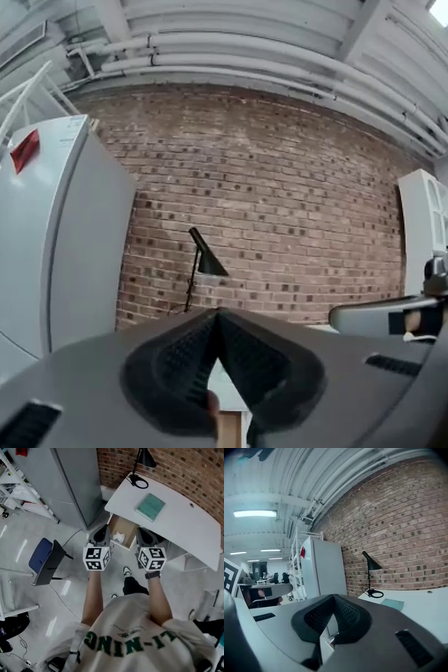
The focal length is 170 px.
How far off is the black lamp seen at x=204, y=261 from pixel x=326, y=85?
1.614 m
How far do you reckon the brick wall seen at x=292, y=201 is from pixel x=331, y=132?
0.790 m
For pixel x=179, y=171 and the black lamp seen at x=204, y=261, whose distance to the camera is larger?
Pixel x=179, y=171
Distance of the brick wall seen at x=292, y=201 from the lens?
1.037 m
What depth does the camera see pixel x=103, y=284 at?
0.651 m
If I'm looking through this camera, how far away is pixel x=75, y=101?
1.080 m
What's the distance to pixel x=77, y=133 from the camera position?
0.393 m
